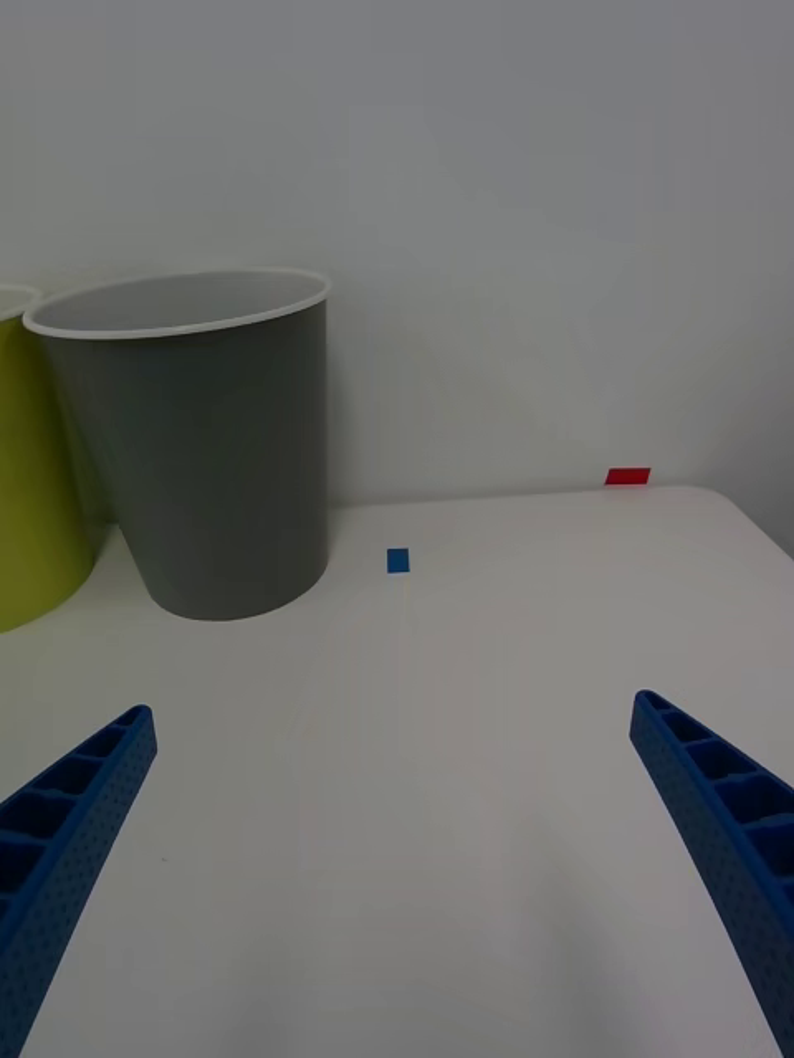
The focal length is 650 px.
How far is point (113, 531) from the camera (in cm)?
67.4
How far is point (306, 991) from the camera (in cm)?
28.8
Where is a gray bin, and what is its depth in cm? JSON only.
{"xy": [207, 427], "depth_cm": 42.7}
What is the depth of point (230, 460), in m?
0.45
